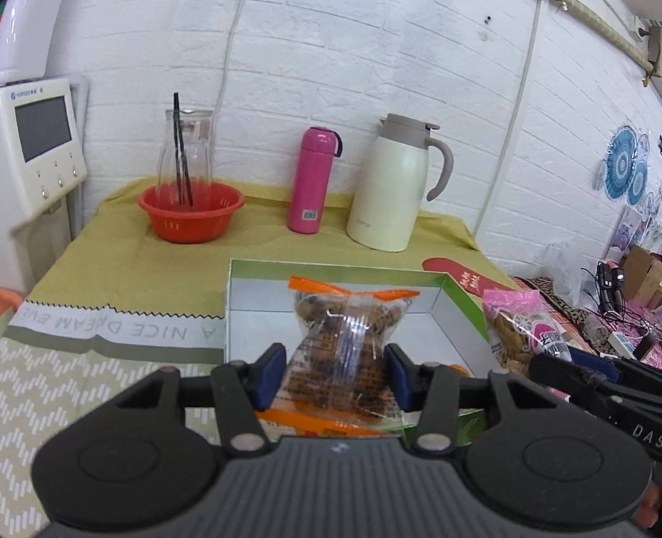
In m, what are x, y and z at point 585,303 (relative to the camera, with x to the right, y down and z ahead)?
(0.809, 0.108, 0.770)

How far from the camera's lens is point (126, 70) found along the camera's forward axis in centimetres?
42.2

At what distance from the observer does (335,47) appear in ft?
1.646

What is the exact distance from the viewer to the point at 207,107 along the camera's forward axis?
0.512m

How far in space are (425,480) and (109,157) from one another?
27.72 inches

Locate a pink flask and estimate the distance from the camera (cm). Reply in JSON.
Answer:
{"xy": [312, 180], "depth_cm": 55.9}

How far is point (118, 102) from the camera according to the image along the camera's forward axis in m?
0.450

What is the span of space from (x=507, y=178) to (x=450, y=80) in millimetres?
310

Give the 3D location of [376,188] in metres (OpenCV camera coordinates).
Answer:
(0.083, -0.150, 0.571)

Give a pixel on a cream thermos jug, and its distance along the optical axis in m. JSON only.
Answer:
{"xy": [396, 182], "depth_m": 0.555}

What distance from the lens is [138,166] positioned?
52.9 centimetres

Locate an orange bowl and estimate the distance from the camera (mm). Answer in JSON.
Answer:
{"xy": [191, 217], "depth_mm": 424}

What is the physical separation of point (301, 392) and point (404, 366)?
0.154 feet

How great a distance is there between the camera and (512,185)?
29.16 inches

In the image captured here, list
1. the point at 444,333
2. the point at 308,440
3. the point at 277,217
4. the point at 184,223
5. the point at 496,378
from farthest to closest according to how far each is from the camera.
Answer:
the point at 277,217, the point at 184,223, the point at 444,333, the point at 496,378, the point at 308,440

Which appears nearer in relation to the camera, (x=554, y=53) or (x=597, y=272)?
(x=554, y=53)

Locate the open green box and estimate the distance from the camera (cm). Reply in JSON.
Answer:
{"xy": [458, 289], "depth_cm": 38.3}

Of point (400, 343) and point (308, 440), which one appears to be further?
point (400, 343)

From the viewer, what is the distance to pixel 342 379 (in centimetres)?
13.1

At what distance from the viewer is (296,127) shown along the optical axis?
1.877 feet

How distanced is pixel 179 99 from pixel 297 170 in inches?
10.84
